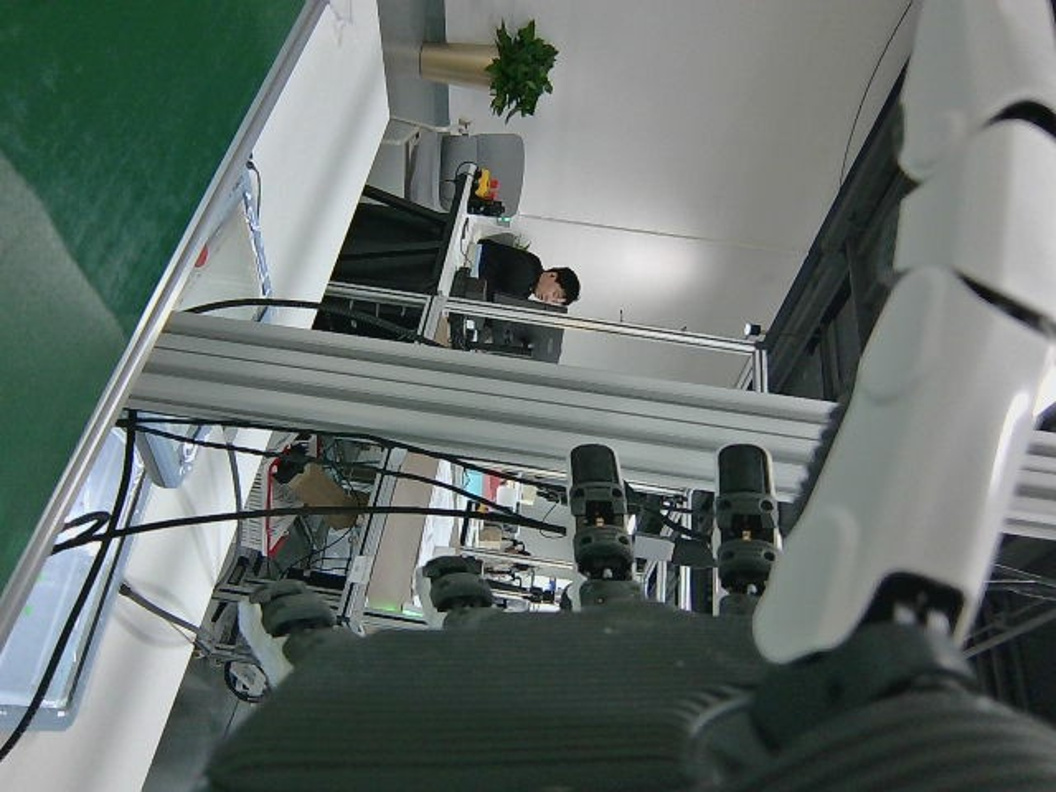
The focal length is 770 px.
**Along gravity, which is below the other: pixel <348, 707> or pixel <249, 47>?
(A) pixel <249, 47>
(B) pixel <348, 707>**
A

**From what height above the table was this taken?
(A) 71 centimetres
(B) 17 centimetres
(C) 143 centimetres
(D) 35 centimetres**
B

